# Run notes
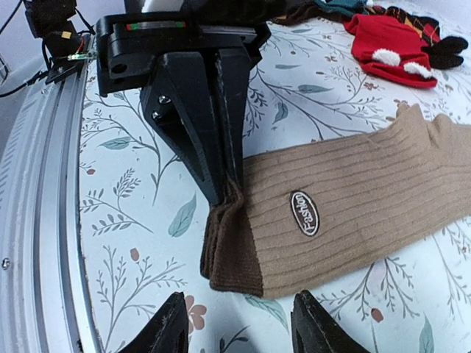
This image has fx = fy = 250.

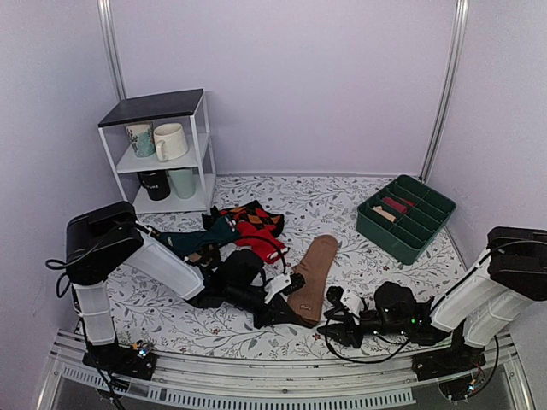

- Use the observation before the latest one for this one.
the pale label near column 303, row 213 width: 1.3 cm
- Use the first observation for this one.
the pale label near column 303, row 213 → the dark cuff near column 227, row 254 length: 4.7 cm
